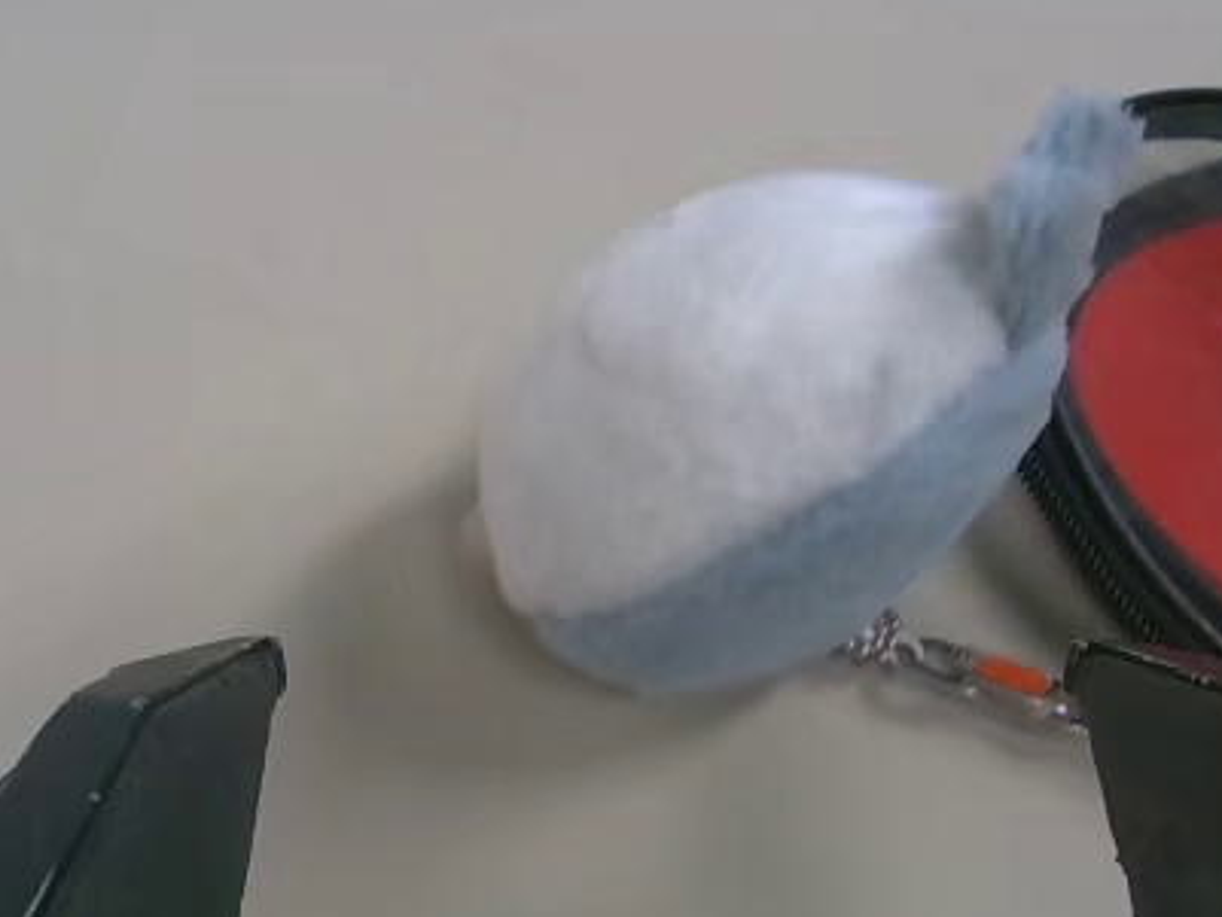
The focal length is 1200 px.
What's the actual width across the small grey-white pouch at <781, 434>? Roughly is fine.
6 cm
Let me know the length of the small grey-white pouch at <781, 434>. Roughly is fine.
9 cm
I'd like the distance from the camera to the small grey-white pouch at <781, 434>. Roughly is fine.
14 cm
